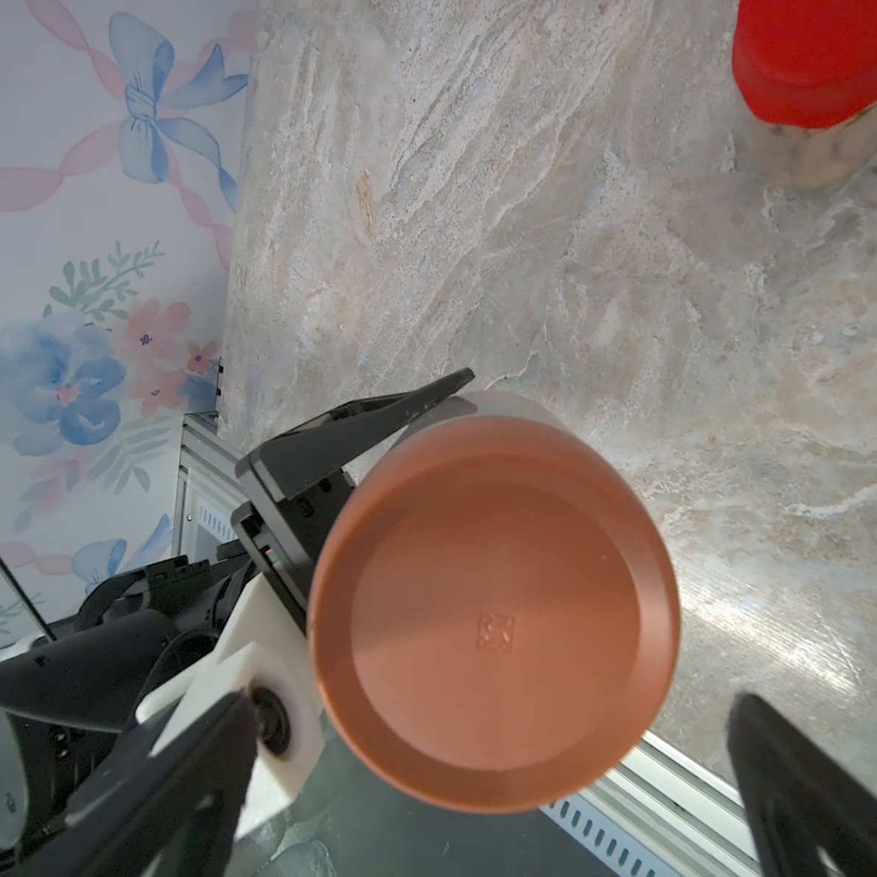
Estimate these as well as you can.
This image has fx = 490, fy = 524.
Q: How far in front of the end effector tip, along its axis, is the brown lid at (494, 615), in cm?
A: 1.2
